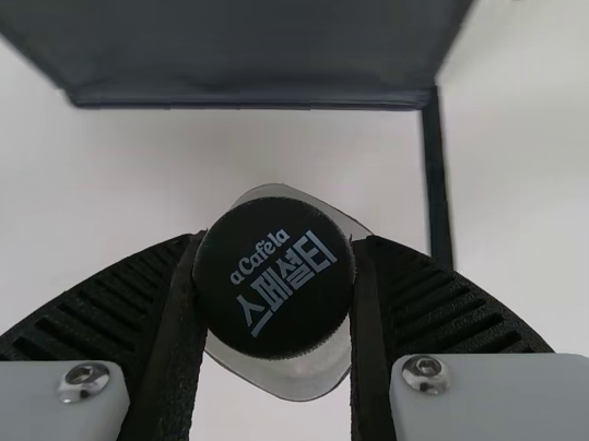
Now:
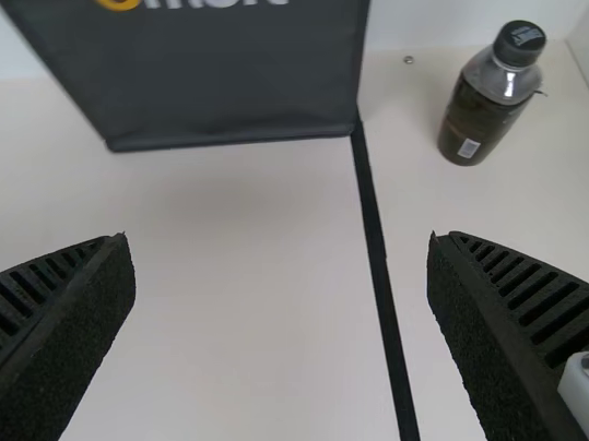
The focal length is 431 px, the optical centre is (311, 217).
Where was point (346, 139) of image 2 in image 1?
[414, 113]
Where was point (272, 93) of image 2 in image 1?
[315, 41]
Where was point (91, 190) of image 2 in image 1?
[44, 162]
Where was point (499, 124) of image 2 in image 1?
out of view
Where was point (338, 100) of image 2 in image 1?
[415, 59]
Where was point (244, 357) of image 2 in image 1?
[246, 434]
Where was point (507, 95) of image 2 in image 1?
out of view
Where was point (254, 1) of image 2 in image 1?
out of view
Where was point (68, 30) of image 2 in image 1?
out of view
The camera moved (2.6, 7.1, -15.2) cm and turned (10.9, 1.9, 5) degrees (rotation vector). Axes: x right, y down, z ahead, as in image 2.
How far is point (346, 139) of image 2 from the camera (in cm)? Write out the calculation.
Match in image 1: (414, 113)
Lens distortion: small
With the camera's turn undone = (414, 113) rotated by (-10.9, -1.9, -5) degrees = (391, 190)
Disparity in y = 190 − 139 = 51 px
Pixels from centre = 190 − 217 = -27 px
Depth = (focal length × move down − pixels from centre × move ahead) ÷ disparity = (431 × 7.1 − (-27) × (-15.2)) ÷ 51 = (3060.1 − 410.4) ÷ 51 = 2649.7 ÷ 51 = 52.0 cm
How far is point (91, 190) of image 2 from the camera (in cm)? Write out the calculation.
Match in image 1: (44, 162)
Lens distortion: small
With the camera's turn undone = (44, 162) rotated by (-10.9, -1.9, -5) degrees = (24, 269)
Disparity in y = 269 − 190 = 79 px
Pixels from centre = 269 − 217 = 52 px
Depth = (focal length × move down − pixels from centre × move ahead) ÷ disparity = (431 × 7.1 − 52 × (-15.2)) ÷ 79 = (3060.1 − (-790.4)) ÷ 79 = 3850.5 ÷ 79 = 48.7 cm
